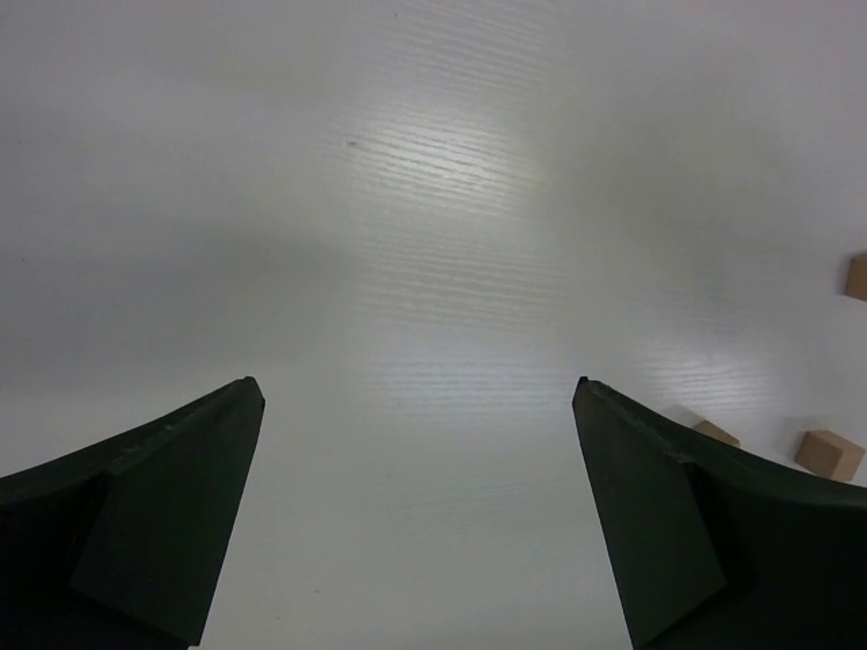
range to the plain cube at pixel (832, 457) from gripper tips:
42 centimetres.
